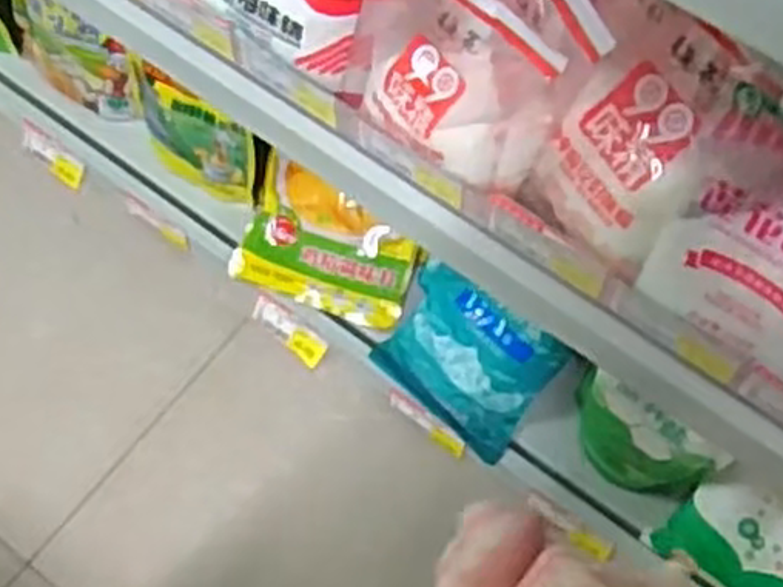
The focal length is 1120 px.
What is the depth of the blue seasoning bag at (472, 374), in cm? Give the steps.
Edge pixels: (418, 272), (561, 370)
Actual size ~ 12.5 cm
Size in the image = sqrt((561 - 418)**2 + (370 - 272)**2) = 173 px
Distance = focal length * actual size / size in the image = 1120 * 12.5 / 173 = 80.9 cm
